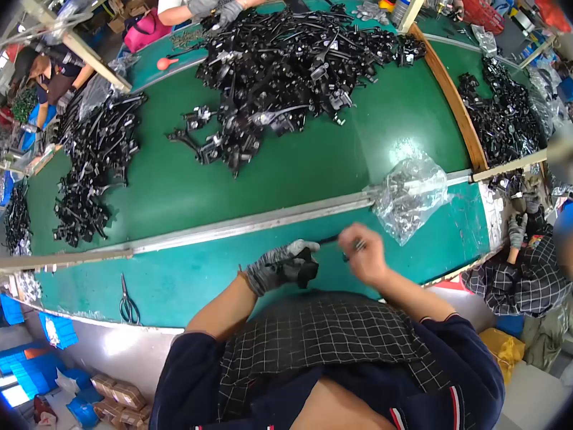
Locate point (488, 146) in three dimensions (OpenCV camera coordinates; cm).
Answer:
(69.1, -22.7, 48.2)

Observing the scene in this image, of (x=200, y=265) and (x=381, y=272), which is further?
(x=200, y=265)

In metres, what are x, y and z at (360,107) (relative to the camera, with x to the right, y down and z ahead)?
(0.221, -0.318, 0.574)

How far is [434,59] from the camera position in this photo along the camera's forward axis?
20.36 inches

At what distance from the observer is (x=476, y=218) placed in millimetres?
535

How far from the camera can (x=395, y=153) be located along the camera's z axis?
22.54 inches

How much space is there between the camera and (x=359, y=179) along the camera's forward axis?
57.9cm

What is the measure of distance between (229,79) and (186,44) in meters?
0.417

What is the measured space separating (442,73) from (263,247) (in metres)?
0.864

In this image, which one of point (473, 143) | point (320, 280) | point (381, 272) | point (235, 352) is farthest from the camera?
point (473, 143)

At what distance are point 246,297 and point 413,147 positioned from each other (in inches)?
24.13

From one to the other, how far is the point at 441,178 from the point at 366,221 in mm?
234

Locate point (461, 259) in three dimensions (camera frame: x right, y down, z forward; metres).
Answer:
(0.563, 0.147, 0.532)

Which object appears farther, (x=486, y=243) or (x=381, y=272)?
(x=486, y=243)

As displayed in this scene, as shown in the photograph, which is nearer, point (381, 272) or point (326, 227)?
point (381, 272)

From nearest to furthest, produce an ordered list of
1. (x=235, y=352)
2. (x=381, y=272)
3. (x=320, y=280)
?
(x=235, y=352), (x=381, y=272), (x=320, y=280)

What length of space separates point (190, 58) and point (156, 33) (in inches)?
26.45

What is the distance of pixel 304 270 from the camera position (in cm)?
36.2

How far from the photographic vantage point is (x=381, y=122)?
0.578m

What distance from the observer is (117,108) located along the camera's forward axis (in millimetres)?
619

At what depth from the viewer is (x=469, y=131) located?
51.3cm

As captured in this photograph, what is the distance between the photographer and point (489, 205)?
0.529 meters

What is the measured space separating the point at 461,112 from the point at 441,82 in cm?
14.5
